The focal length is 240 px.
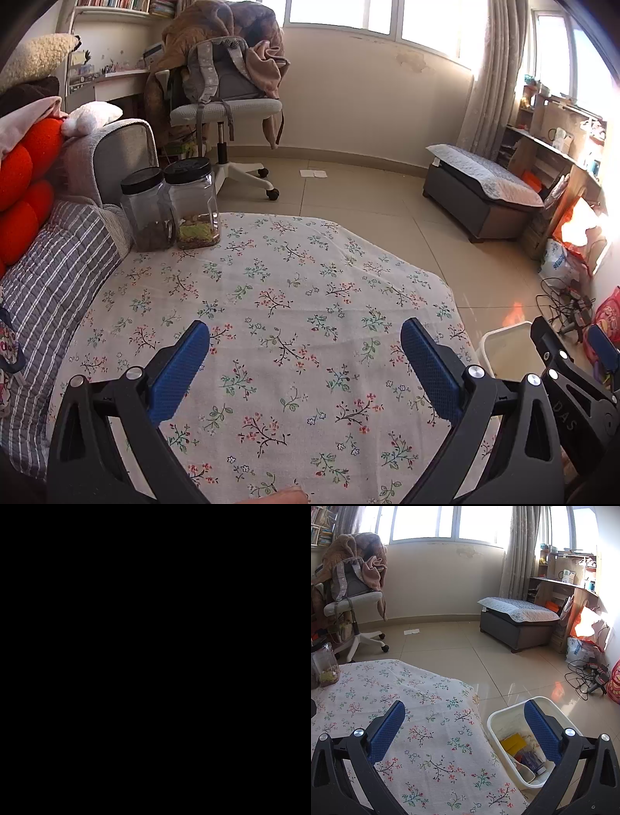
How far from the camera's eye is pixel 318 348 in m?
0.304

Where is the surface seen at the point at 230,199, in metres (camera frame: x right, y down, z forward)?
(-0.379, -0.288, 1.143)

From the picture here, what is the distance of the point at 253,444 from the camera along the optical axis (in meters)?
0.198

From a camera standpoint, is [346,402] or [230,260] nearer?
[346,402]

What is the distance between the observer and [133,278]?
0.362m

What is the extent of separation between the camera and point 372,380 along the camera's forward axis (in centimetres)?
26.5

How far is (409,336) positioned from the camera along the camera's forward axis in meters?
0.101

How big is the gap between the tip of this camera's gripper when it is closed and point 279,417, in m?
0.179

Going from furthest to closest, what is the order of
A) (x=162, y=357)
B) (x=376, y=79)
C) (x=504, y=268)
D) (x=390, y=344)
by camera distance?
(x=376, y=79)
(x=504, y=268)
(x=390, y=344)
(x=162, y=357)

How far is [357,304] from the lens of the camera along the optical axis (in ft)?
1.197

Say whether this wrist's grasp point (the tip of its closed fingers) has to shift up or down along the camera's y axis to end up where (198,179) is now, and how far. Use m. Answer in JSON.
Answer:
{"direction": "up", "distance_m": 0.170}

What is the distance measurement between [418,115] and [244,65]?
129.6 centimetres

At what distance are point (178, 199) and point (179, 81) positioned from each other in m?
0.935

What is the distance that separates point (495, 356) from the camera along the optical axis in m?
0.389

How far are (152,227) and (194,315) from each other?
0.700ft

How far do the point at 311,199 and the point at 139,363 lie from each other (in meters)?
1.077

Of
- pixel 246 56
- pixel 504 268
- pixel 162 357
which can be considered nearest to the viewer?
pixel 162 357

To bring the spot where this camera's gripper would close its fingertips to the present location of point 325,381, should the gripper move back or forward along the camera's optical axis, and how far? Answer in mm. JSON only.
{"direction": "forward", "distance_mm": 136}

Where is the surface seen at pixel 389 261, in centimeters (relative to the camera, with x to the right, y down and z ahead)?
(17.4, 1.0, 47.8)

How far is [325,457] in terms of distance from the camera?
191 millimetres

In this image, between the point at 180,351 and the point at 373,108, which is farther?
the point at 373,108

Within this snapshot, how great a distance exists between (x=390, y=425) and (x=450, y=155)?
1.373 m

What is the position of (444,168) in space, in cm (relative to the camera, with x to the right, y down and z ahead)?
(82.2, -52.8, 117.3)

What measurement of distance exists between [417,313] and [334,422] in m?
0.213

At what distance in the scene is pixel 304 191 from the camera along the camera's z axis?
126.8cm

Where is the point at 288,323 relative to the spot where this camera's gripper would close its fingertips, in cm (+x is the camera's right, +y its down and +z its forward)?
(-2.5, 6.0, 20.3)

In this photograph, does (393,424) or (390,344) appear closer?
(393,424)
